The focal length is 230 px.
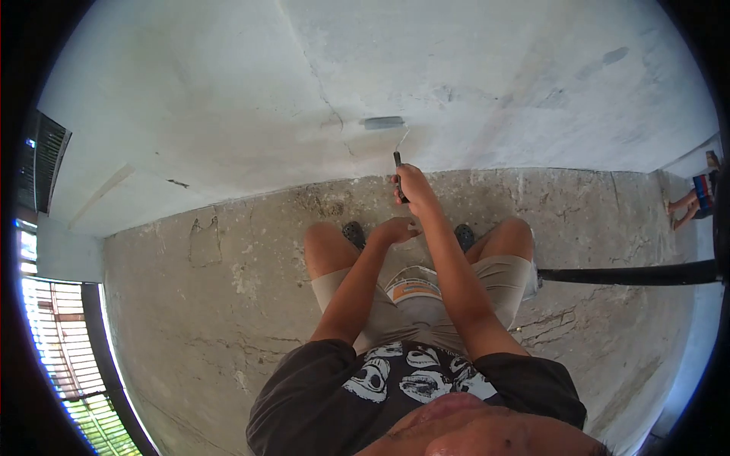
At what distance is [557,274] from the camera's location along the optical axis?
948 millimetres

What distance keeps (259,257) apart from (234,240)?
187mm

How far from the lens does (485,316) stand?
37.3cm

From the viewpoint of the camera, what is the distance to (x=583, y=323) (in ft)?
2.908

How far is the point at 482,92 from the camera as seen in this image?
512mm

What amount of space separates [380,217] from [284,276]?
555 mm

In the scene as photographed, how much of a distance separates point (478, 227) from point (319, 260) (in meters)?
0.803

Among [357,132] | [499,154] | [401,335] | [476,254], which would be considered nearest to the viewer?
[401,335]

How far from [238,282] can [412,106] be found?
45.07 inches

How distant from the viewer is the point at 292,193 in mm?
1122

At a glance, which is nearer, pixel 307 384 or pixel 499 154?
pixel 307 384

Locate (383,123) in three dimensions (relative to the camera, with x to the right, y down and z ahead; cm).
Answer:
(2.4, -30.0, 63.6)

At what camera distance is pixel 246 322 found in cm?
103.0

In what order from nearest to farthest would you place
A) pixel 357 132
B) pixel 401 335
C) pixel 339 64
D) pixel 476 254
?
pixel 339 64 → pixel 401 335 → pixel 476 254 → pixel 357 132

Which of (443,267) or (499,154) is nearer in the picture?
(443,267)

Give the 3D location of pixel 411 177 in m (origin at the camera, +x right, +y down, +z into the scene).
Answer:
(0.073, -0.096, 0.457)

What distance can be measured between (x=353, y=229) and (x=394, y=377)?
0.770m

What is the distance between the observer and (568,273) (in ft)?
3.100

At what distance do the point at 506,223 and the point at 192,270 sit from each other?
1608 millimetres

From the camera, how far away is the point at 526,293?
939 mm

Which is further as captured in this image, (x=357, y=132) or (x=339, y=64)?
(x=357, y=132)

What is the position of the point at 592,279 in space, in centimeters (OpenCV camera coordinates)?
(133.3, 33.1, 93.1)

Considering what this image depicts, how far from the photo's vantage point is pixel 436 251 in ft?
1.461
